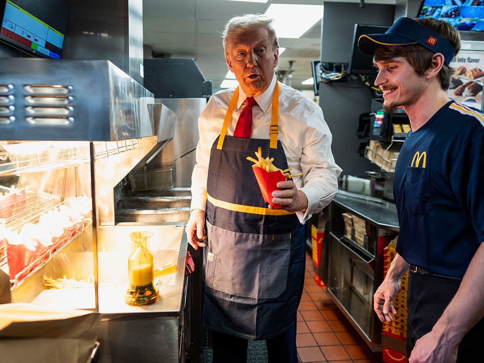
Input: what depth is the navy mcdonald's cap located at (407,38) at
Output: Estimated at 3.8 feet.
Input: the depth at the stainless steel counter located at (358,260)?
Output: Somewhere near 7.1 feet.
Input: Does the fry carton in hand located at (269,176) or the denim apron located at (249,241) sit farther from the camera?
Output: The denim apron is further.
Input: Could you figure out which of the wall-mounted monitor located at (358,57) and pixel (480,131) is farther away?
Output: That would be the wall-mounted monitor located at (358,57).
